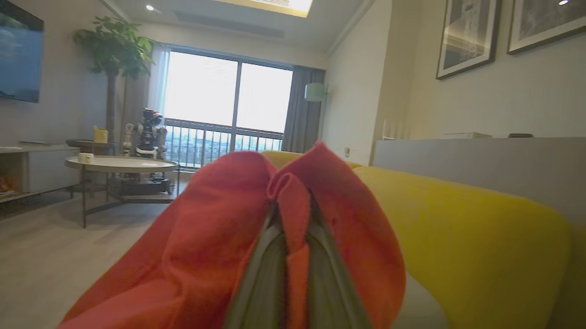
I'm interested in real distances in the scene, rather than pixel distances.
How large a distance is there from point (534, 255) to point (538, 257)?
0.019 metres

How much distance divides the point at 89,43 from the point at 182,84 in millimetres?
1392

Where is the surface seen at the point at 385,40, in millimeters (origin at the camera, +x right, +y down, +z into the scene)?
(768, -1114, 1842)

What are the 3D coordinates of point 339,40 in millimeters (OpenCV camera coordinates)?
(623, -1805, 2990)

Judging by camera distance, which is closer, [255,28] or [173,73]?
[255,28]

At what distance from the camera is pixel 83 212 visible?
1.527 metres

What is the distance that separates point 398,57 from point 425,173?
113.9cm

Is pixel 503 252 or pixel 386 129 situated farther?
pixel 386 129

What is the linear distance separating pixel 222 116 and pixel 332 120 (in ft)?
6.216

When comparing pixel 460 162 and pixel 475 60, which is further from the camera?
pixel 475 60

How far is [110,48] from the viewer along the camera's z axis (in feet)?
7.786

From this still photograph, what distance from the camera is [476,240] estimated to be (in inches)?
24.72

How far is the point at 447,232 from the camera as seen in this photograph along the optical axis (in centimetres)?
71.9

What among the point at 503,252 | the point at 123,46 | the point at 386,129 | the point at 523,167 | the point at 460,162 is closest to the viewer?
the point at 503,252

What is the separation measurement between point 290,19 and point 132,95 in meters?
2.550

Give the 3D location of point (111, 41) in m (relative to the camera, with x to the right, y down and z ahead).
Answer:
(-1.997, -1.455, 2.345)

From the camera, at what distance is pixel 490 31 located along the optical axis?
46.13 inches

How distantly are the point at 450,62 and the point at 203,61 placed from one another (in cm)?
349.6

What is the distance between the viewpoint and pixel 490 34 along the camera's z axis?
1.175 m

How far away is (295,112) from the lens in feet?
12.046

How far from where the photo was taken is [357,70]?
235.7 centimetres

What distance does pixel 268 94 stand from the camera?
3792 mm

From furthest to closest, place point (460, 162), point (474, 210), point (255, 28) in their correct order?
point (255, 28) > point (460, 162) > point (474, 210)
